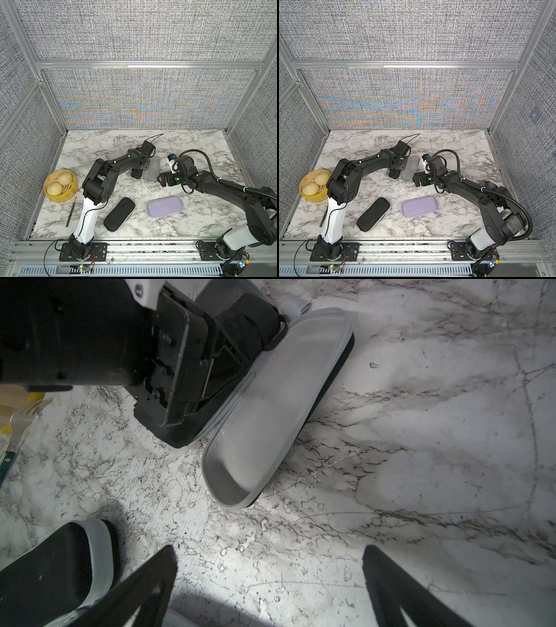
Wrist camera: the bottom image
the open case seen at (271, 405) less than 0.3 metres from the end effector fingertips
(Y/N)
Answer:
Y
